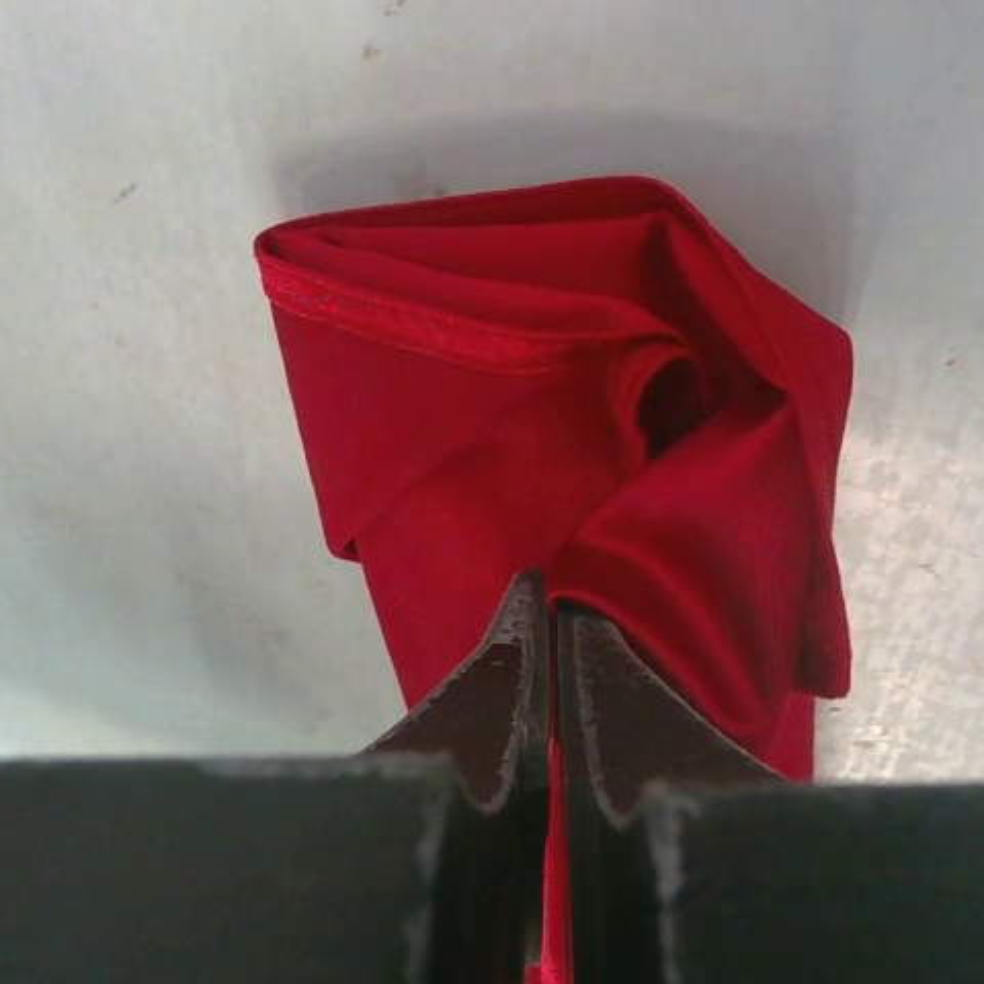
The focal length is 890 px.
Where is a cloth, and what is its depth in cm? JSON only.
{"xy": [566, 384], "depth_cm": 15.1}
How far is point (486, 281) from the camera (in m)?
0.147
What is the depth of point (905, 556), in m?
0.161
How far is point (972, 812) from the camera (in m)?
0.032
